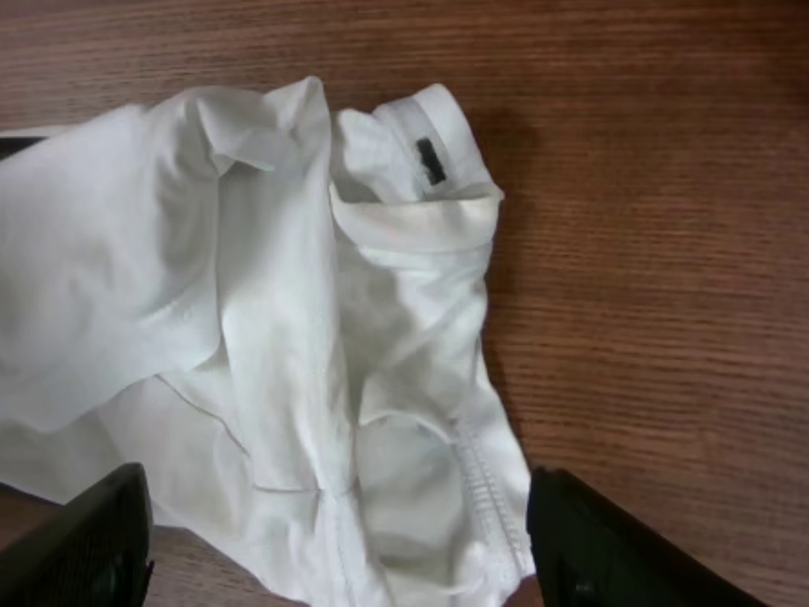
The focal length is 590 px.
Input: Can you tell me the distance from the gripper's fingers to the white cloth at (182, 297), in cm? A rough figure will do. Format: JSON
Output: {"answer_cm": 10}
